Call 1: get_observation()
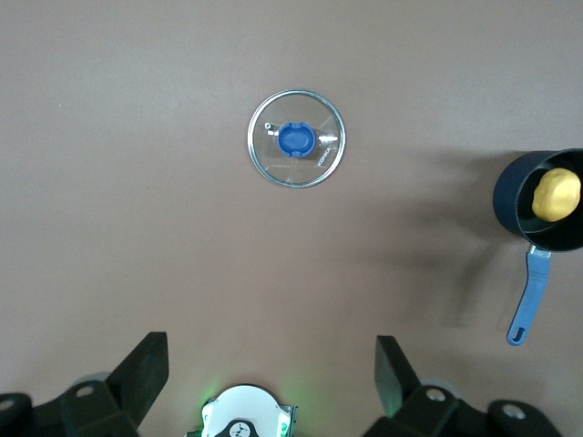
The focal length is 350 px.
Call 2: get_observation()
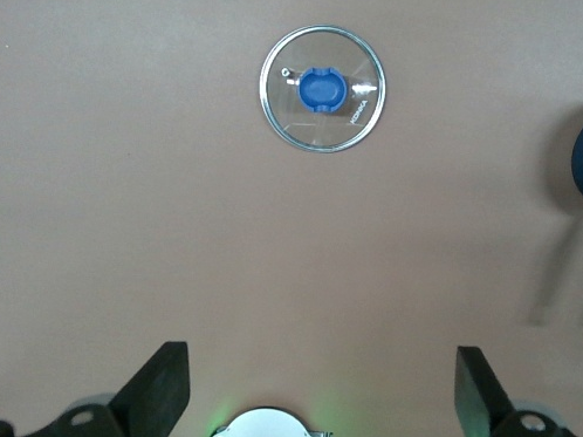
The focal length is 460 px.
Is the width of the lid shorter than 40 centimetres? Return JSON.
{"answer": true}

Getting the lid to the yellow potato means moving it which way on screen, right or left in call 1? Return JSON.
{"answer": "right"}

